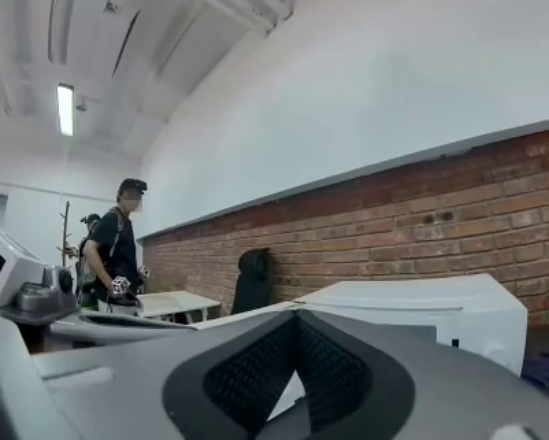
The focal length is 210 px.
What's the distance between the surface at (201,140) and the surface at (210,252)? 3.4 ft
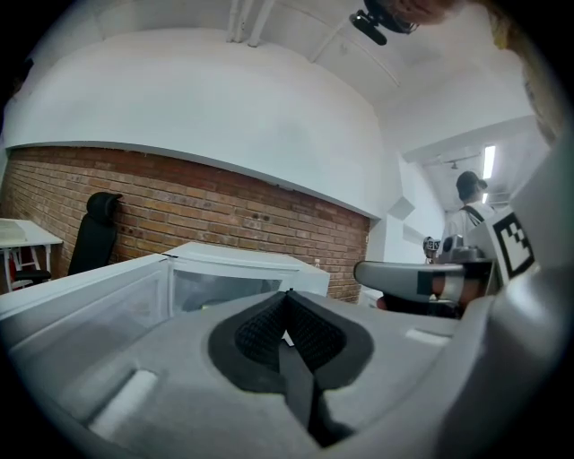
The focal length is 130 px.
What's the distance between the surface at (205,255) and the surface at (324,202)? 3.0 ft
